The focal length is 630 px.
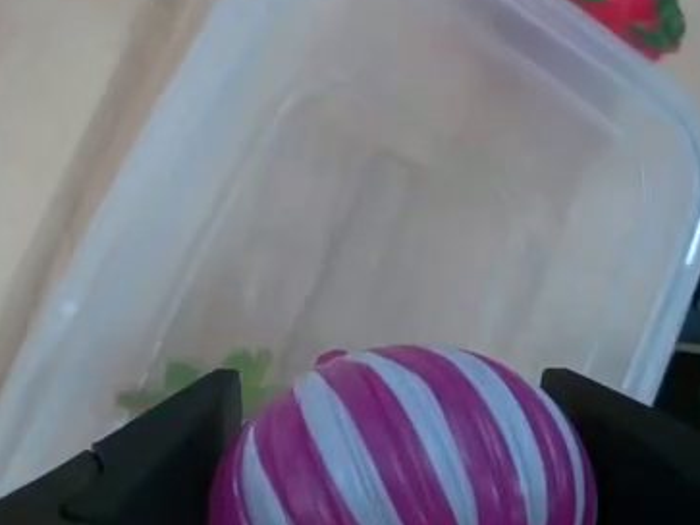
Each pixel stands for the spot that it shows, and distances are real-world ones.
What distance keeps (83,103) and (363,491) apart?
0.436 ft

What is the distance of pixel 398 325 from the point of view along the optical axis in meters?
0.181

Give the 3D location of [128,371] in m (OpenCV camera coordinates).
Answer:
(-0.057, 0.028, 0.159)

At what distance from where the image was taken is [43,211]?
0.510 ft

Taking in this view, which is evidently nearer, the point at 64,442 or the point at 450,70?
the point at 64,442

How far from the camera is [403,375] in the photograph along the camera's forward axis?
7.7 cm

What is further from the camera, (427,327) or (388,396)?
(427,327)

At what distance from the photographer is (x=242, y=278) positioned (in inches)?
6.65

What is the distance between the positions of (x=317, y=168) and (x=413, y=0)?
0.059 meters

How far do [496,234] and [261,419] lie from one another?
129mm

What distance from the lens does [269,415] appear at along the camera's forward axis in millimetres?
78

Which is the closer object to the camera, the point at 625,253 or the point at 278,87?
the point at 278,87

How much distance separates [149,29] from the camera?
6.53 inches

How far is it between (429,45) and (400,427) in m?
0.145

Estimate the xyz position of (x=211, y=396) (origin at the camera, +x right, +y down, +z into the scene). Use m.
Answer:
(-0.020, 0.020, 0.091)

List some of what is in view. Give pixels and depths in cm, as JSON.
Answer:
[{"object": "magenta ball", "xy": [405, 481], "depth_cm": 6.8}, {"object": "tupperware", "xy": [565, 124], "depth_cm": 20.1}]

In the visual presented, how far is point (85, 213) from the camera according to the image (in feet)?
0.519

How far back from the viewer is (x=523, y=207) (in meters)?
0.195
